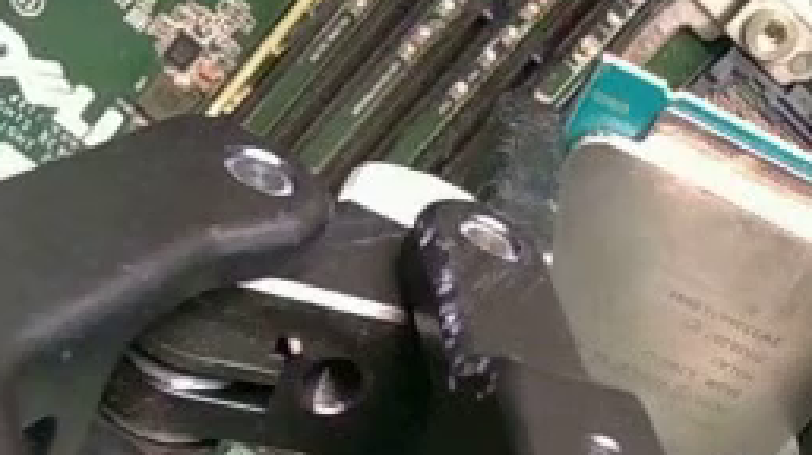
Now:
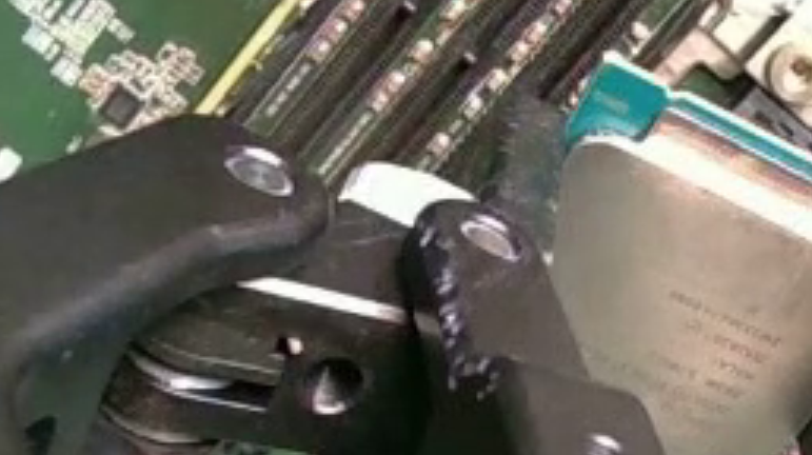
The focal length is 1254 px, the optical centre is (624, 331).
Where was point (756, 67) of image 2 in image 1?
[734, 30]
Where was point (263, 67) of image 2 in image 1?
[311, 18]
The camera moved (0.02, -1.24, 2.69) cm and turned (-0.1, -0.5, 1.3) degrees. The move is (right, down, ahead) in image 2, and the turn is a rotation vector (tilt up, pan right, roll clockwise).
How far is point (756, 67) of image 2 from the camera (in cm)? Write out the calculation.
Same point in image 1: (734, 30)
Lens distortion: small
Corrected for the turn = (734, 30) rotated by (0.1, 0.5, -1.3) degrees = (738, 25)
Parallax in y = 25 - 67 = -42 px
Pixels from centre = 25 - 331 = -306 px
Depth = (focal length · move down - pixels from centre · move ahead) / parallax = (1254 · (-1.24) - (-306) · 2.69) / (-42) = (-1554.96 - (-823.14)) / (-42) = -731.82 / (-42) = 17.4 cm
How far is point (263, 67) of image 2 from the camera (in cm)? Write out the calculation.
Same point in image 1: (311, 18)
Lens distortion: small
Corrected for the turn = (311, 18) rotated by (0.1, 0.5, -1.3) degrees = (315, 23)
Parallax in x = 315 - 263 = 52 px
Pixels from centre = 315 - 624 = -309 px
Depth = (focal length · move right - pixels from centre · move ahead) / parallax = (1254 · 0.02 - (-309) · 2.69) / 52 = (25.08 - (-831.21)) / 52 = 856.29 / 52 = 16.5 cm
